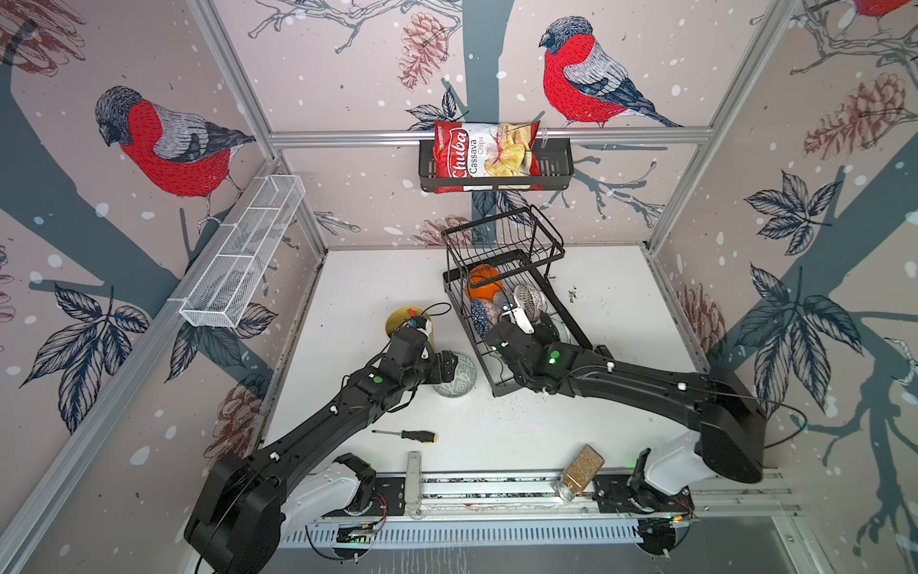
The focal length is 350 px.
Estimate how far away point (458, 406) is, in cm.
89.0
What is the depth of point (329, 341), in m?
0.998
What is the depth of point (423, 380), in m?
0.722
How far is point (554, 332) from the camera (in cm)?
73.7
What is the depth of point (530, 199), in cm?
114.8
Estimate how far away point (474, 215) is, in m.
1.193
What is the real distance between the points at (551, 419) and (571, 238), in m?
0.660
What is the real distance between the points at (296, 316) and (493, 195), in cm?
74.3
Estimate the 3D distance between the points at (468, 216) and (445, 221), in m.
0.083
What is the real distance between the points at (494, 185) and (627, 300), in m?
0.557
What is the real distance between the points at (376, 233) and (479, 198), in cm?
39.1
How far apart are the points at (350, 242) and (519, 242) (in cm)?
64.2
